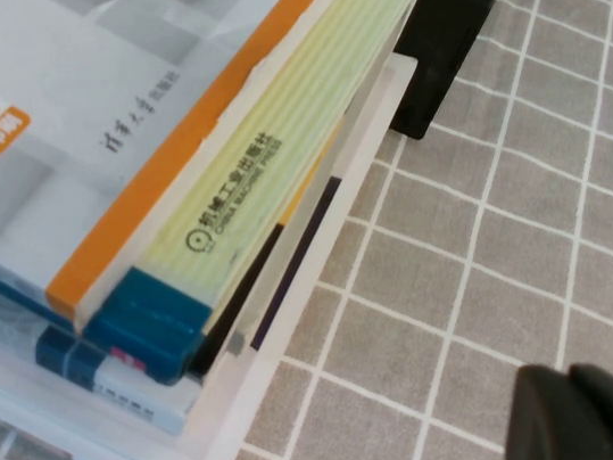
Input: Find the real distance, not the image one, between the yellow-green book seen at (280,136) and the surface at (101,412).
A. 10.3 cm
B. 21.2 cm
C. 14.8 cm
Output: A
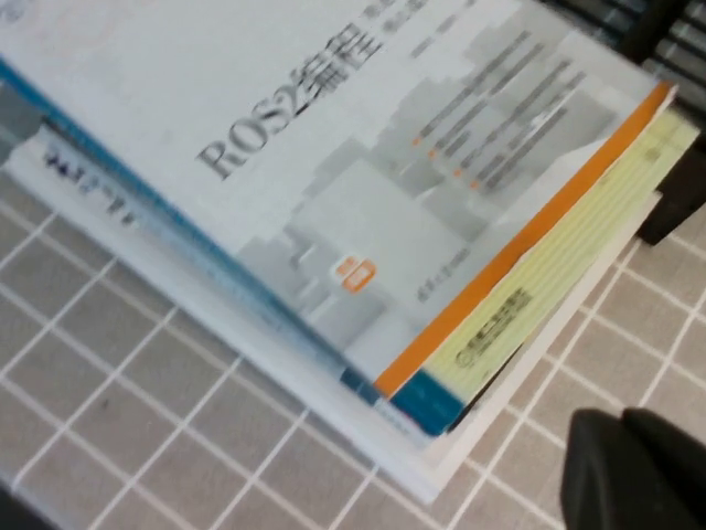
Input: Find the real distance, not the image one, between the table seen at (145,410) and the surface at (290,24).
A. 5.8 cm
B. 11.0 cm
C. 40.2 cm
D. 21.1 cm
Output: D
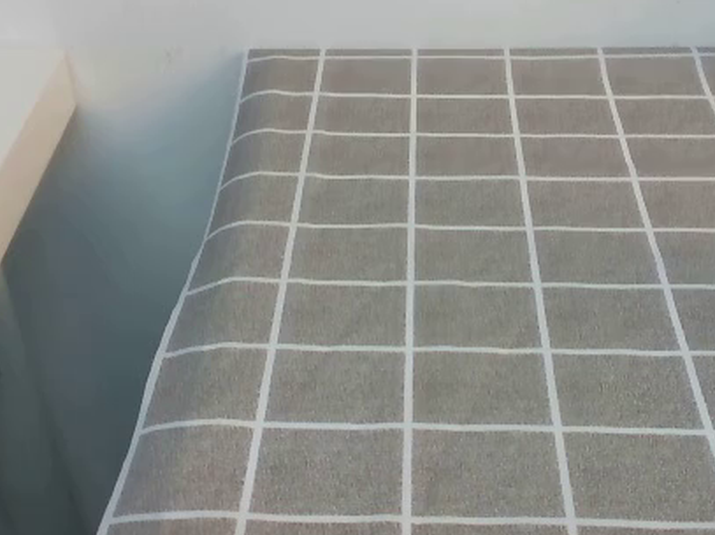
Input: Find the real distance, not the image one, between the surface at (285,114) and the surface at (645,451).
A. 25.4 cm
B. 42.2 cm
C. 70.0 cm
Output: A
